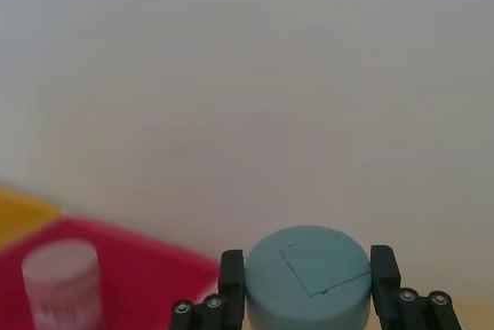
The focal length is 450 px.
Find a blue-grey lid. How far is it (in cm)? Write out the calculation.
Location: (308, 276)
Opposite edges: (247, 296), (369, 289)
Apparent span = √((369 − 247)² + (296 − 289)²) = 122 px
Actual span ≈ 4.3 cm
Depth = focal length × actual span ÷ apparent span = 450 × 4.3 ÷ 122 = 15.9 cm
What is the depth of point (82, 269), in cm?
31.5
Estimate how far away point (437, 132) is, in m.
0.338
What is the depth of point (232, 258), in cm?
16.8
